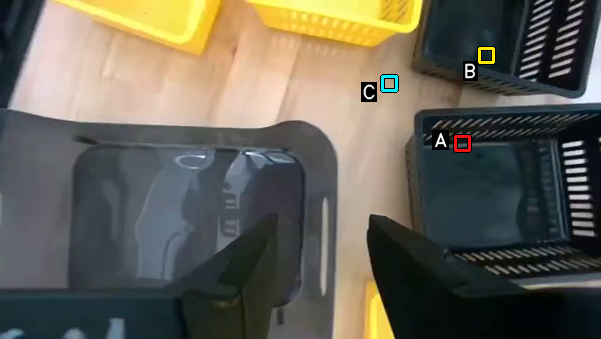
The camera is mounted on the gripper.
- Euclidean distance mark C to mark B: 8 cm
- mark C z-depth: 25 cm
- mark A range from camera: 25 cm
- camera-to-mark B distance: 25 cm
